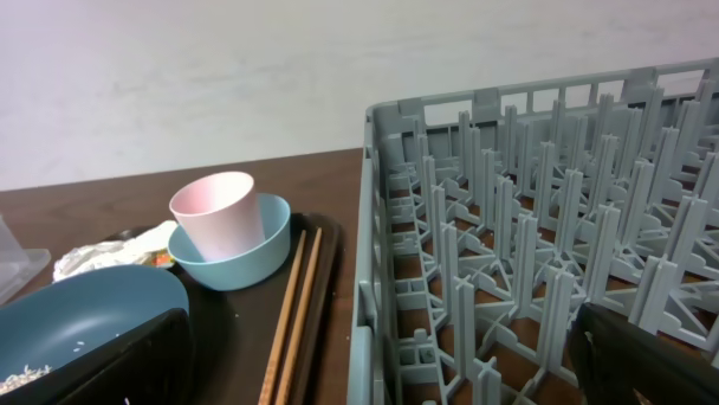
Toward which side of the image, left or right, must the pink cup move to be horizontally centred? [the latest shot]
Right.
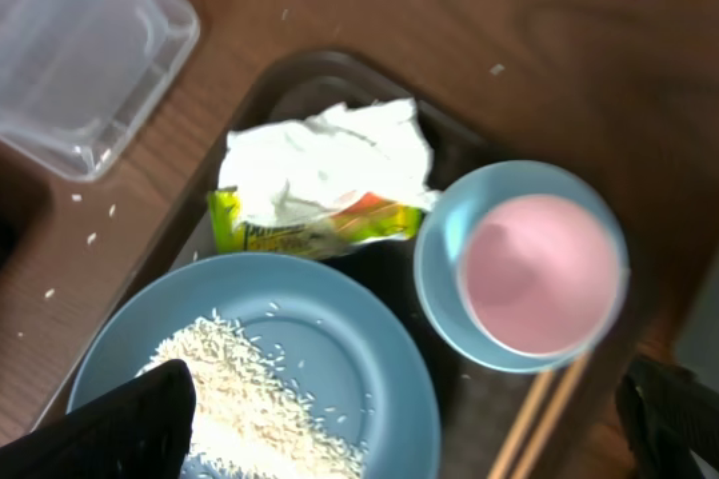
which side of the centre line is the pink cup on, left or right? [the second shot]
Right.
